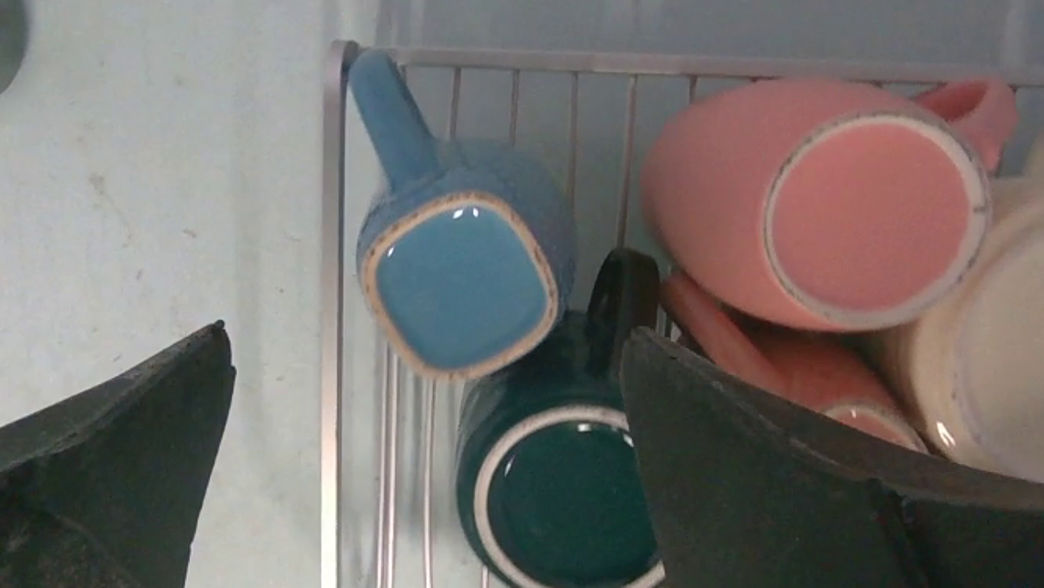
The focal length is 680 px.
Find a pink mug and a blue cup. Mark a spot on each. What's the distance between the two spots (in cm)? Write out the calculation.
Pink mug: pixel (815, 182), depth ≈ 17.4 cm
Blue cup: pixel (466, 242), depth ≈ 18.4 cm
Difference across the image ≈ 9.2 cm
Depth difference = 18.4 - 17.4 = 1.0 cm
Straight-line distance = √(difference across the image² + depth difference²) = √(9.2² + 1.0²) = 9.3 cm
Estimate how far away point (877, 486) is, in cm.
6.5
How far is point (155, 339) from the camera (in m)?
0.363
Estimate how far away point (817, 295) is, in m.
0.179
